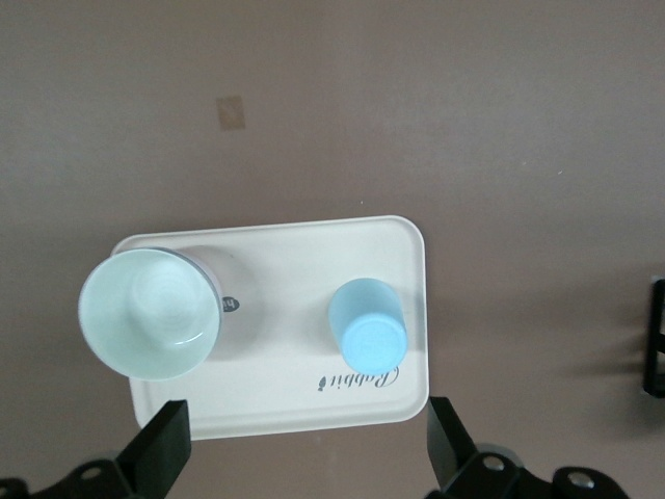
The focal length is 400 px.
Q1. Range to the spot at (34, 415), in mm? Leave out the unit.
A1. 417

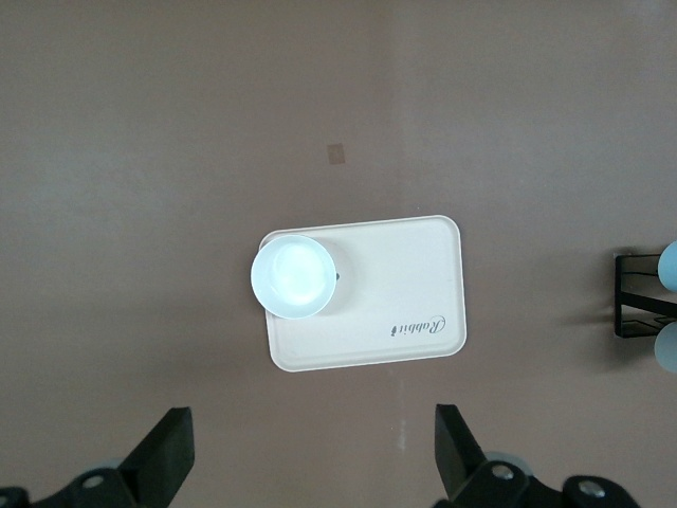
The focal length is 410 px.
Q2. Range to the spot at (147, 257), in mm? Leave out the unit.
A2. 621

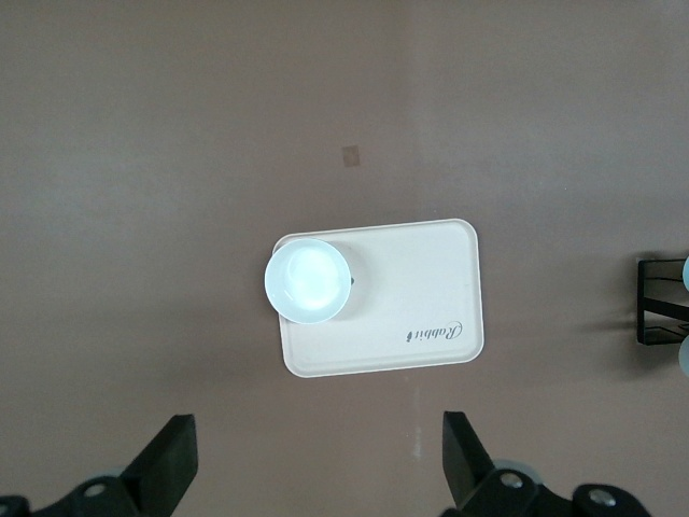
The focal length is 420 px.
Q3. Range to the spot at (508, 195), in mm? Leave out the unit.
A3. 621

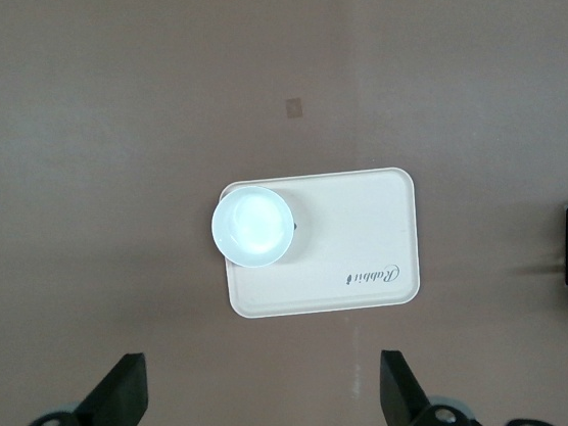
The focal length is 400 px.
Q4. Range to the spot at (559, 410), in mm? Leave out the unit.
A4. 656

